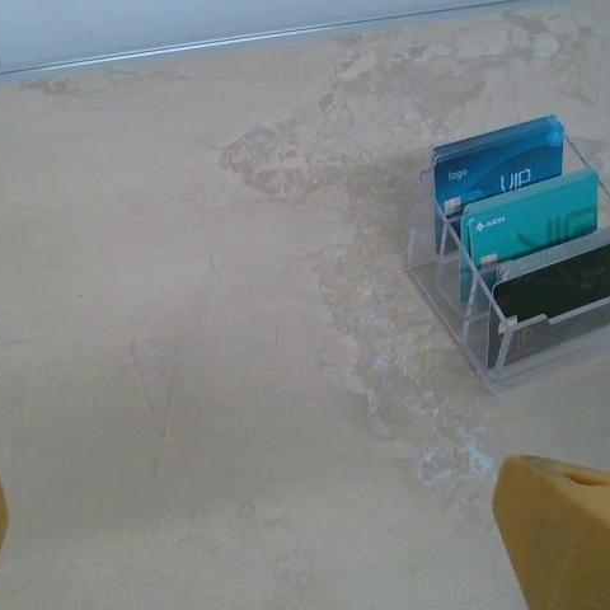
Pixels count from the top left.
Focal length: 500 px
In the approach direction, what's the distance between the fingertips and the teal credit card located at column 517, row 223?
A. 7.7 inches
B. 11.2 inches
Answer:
A
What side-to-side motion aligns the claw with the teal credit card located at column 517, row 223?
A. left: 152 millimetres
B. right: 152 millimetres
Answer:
B
